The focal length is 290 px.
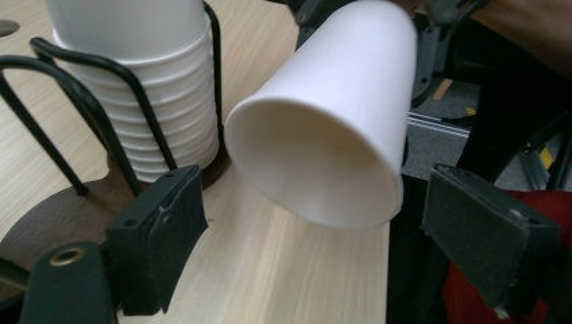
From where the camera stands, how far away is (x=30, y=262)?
0.194 meters

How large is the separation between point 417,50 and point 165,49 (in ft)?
0.454

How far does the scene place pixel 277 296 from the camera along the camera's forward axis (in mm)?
209

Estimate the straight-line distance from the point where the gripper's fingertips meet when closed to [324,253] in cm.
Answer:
13.7

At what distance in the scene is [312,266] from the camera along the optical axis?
22.5 cm

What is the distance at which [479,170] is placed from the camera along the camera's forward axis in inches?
17.59

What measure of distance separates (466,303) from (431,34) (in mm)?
228

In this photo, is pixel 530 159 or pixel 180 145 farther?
pixel 530 159

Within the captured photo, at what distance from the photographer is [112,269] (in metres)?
0.064

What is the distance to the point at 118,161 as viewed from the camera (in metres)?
0.164

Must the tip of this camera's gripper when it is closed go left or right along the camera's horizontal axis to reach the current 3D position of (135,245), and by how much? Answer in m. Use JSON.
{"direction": "left", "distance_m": 0.043}

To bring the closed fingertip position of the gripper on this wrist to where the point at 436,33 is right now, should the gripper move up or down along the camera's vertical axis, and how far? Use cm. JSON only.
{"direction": "up", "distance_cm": 7.7}

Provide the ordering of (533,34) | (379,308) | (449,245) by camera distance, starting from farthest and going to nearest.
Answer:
(533,34) > (379,308) > (449,245)

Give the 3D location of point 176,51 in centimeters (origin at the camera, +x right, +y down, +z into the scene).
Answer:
(-6.3, -6.3, 16.6)

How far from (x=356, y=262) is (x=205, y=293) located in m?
0.116

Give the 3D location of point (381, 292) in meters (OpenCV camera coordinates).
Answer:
(0.071, 0.097, 0.218)

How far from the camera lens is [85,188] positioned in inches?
8.92

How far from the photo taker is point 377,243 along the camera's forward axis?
0.243 m

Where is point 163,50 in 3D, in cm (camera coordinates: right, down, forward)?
(-6.8, -6.2, 16.1)

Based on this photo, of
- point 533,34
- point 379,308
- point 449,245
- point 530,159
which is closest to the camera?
point 449,245

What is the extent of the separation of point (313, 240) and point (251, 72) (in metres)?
0.231

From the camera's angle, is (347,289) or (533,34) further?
(533,34)

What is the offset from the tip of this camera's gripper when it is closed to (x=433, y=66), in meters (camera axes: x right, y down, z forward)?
(0.069, -0.059, 0.043)

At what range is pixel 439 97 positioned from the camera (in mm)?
1495

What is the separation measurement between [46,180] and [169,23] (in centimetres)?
18.9

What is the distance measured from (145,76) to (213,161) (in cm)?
10.9
